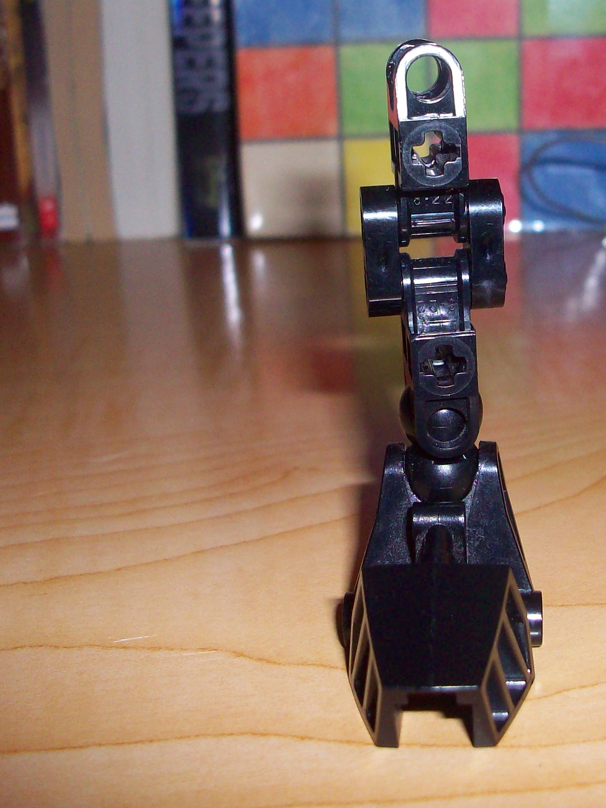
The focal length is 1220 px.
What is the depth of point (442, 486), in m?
0.137
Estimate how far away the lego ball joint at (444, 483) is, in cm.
14.9
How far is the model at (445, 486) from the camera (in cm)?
14.9
